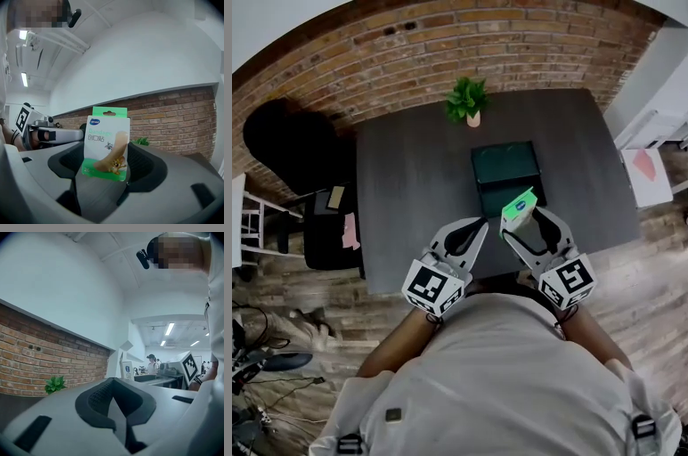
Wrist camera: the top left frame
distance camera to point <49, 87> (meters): 2.748
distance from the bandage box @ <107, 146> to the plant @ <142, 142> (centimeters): 51.2
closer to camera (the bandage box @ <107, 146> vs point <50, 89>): bandage box @ <107, 146>
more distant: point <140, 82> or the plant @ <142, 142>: point <140, 82>
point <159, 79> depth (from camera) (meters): 0.500
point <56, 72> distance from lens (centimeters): 192.8
